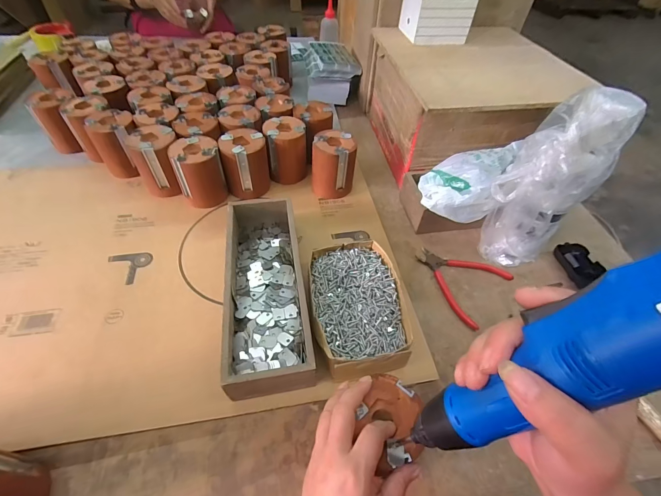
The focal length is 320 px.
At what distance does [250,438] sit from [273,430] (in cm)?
2.6

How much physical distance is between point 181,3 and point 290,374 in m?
1.106

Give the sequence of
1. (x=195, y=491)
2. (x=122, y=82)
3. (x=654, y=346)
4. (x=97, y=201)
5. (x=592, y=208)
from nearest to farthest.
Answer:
(x=654, y=346) → (x=195, y=491) → (x=97, y=201) → (x=122, y=82) → (x=592, y=208)

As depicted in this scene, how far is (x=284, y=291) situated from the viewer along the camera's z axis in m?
0.434

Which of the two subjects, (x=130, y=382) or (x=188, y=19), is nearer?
(x=130, y=382)

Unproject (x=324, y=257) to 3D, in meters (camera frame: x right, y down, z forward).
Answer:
(-0.008, 0.014, 0.468)

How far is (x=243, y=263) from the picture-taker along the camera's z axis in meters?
0.483

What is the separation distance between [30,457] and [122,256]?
0.875 ft

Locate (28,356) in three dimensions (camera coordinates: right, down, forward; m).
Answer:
(-0.373, 0.134, 0.396)

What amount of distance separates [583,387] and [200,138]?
0.586m

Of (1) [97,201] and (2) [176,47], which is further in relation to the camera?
(2) [176,47]

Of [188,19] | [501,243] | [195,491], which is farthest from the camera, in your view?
[188,19]

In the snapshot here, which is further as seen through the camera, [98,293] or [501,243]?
[501,243]

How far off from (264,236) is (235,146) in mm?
161

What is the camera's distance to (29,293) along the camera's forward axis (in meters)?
0.457

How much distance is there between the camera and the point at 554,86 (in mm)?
525

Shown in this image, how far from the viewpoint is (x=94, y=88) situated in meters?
0.648

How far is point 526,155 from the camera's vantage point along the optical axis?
0.437m

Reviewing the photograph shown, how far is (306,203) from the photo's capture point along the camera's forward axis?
606mm

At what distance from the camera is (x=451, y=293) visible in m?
0.491

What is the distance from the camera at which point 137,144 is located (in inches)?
20.66

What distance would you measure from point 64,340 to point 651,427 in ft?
2.382

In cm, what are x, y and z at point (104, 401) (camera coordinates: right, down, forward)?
(-26.2, 17.7, 37.2)
